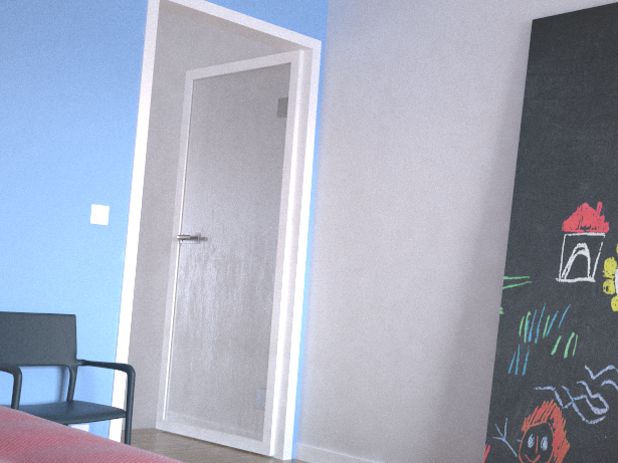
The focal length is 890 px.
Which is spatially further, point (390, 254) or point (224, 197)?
point (224, 197)

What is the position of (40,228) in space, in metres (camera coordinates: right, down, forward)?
(-1.06, -0.01, 3.56)

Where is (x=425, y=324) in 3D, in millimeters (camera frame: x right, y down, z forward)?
(518, 415, 3938)

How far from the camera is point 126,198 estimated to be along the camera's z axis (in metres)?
3.82

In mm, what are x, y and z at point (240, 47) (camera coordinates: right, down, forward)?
(-395, -1066, 5161)

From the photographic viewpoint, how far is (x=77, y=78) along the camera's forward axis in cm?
367

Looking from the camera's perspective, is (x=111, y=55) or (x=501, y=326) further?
(x=111, y=55)

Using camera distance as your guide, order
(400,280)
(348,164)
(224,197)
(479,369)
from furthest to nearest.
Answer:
(224,197), (348,164), (400,280), (479,369)

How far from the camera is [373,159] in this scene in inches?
169

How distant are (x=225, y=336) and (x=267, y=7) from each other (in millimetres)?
1725

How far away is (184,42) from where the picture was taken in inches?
221

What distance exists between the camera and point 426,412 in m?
3.88

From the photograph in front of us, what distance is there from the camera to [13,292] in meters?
3.49

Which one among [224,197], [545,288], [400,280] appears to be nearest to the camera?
[545,288]

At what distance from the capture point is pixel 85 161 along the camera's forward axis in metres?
3.70

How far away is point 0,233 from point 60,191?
0.99 feet

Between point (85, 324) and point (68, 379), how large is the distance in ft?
0.74

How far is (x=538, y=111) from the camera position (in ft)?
11.6

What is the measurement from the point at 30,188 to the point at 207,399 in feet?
5.76

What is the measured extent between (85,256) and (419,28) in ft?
6.03

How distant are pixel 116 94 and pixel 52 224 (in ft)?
2.04

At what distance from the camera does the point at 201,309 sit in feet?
16.2

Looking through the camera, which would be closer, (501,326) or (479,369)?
(501,326)
